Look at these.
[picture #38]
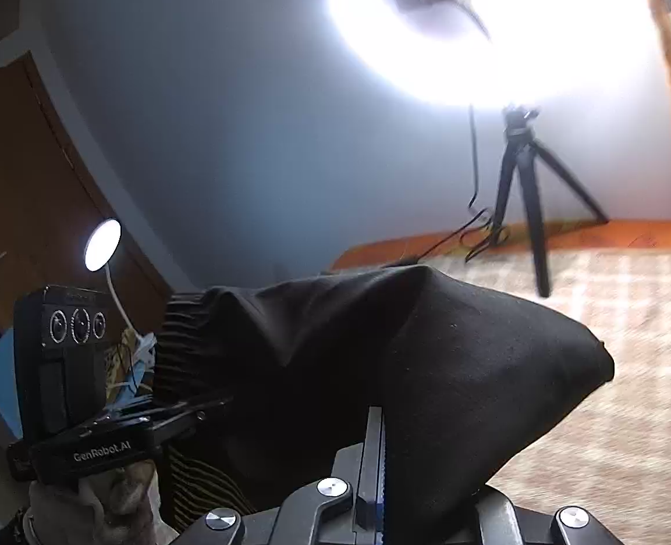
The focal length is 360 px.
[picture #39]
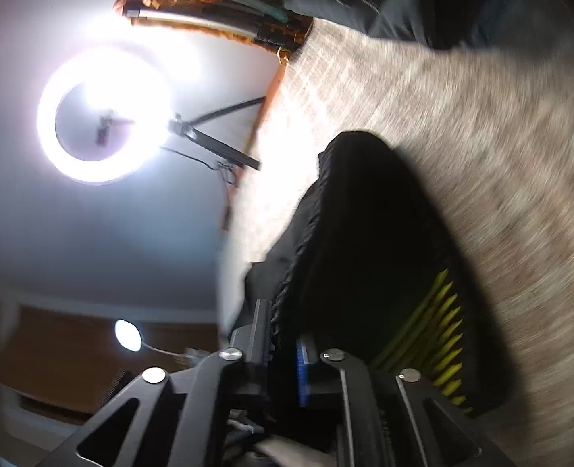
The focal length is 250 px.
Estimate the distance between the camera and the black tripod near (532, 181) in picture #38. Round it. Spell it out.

thirty-three centimetres

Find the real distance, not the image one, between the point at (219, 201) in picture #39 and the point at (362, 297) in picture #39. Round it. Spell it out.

sixty-six centimetres

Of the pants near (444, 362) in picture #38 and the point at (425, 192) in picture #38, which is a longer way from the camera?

the point at (425, 192) in picture #38

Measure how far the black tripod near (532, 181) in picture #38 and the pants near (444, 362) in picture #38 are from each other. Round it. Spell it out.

thirty-one centimetres

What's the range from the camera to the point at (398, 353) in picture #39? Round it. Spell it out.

eleven centimetres

